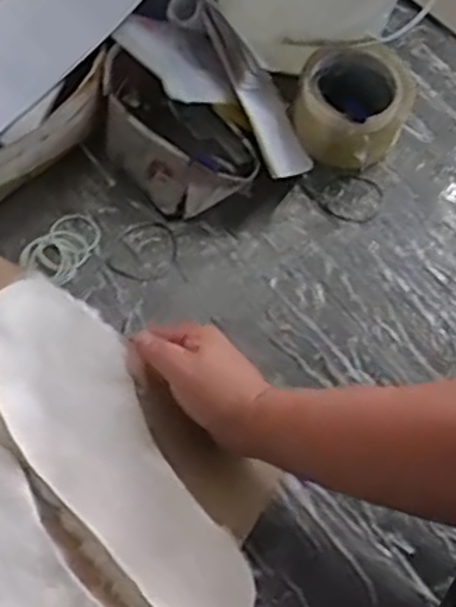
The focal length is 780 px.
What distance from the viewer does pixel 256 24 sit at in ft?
2.36

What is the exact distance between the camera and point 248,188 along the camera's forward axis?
68.4cm

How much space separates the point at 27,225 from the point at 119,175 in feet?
0.32

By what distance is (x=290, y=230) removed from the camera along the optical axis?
0.71m

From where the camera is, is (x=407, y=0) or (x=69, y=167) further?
(x=407, y=0)

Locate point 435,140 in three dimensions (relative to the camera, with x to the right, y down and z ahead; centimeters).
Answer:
(20.3, -16.1, 76.4)

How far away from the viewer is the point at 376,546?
2.000 feet

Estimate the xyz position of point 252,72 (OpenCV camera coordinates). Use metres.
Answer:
(0.022, -0.209, 0.690)

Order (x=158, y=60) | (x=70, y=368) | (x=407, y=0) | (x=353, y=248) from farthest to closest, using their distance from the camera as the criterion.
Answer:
(x=407, y=0), (x=353, y=248), (x=158, y=60), (x=70, y=368)

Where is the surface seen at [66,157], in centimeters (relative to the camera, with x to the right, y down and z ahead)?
(-15.3, -13.9, 72.3)

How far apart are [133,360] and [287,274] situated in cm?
18.2

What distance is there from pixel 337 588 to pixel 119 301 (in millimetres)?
284

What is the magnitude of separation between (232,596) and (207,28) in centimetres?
45.9

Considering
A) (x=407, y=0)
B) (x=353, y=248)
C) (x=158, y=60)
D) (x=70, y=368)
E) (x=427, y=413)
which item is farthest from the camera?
(x=407, y=0)

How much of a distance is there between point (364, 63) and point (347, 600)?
0.46 m

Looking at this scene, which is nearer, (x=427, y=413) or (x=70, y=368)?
(x=427, y=413)

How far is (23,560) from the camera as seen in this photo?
506 millimetres

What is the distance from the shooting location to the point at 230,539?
54.1 centimetres

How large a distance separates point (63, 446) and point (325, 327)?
252mm

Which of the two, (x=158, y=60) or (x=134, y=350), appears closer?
(x=134, y=350)

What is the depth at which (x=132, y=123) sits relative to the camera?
66.5 centimetres

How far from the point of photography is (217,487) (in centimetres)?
56.2

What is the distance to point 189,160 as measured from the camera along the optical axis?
0.66 meters
